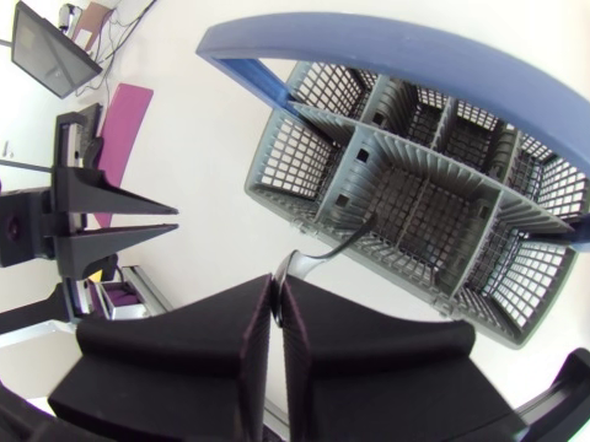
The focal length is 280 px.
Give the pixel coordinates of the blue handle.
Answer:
(414, 36)

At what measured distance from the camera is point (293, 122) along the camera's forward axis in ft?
0.686

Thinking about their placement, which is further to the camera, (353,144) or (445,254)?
(445,254)

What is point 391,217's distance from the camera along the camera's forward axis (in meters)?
0.259

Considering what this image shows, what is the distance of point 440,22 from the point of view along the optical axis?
23.4 cm

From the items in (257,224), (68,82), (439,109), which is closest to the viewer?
(439,109)

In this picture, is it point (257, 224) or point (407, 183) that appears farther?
point (257, 224)

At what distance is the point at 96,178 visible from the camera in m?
0.173

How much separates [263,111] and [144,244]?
32.6 cm

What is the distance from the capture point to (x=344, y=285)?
0.931 feet

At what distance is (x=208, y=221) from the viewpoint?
0.380 metres

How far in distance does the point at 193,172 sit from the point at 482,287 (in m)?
0.404

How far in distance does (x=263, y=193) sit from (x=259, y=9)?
1.208 ft

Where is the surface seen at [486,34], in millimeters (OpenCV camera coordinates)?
(223, -206, 208)

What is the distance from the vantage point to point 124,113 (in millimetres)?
547

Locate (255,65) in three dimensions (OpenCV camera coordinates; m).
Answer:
(-0.023, -0.093, 0.147)

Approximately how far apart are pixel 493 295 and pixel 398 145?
16.8 centimetres

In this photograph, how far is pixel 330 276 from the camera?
292mm
